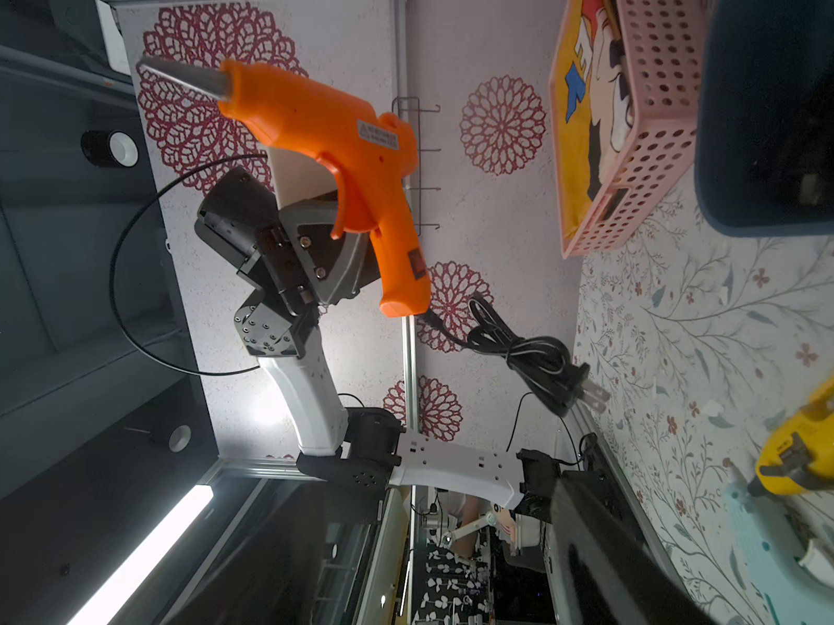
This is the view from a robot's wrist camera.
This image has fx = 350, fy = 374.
(1) Left or right: where is the pale teal glue gun @ (798,578) relative to the jaws?
Solution: The pale teal glue gun @ (798,578) lies to the gripper's right.
(2) Left or right: where is the orange glue gun @ (298,115) relative to the jaws?
Solution: The orange glue gun @ (298,115) lies to the gripper's left.
(3) The orange glue gun @ (298,115): still ahead of the fingertips after they advance 0.07 metres in the direction they face?
Solution: yes
(4) Identify whether the end effector should move up or down in the wrist image to point at the pale teal glue gun @ (798,578).
Solution: In this camera frame, the fingers aim at the pale teal glue gun @ (798,578) once they move down.
(5) If the gripper moves 0.03 metres in the direction it points, is it still short of the pale teal glue gun @ (798,578), or not?
Solution: yes
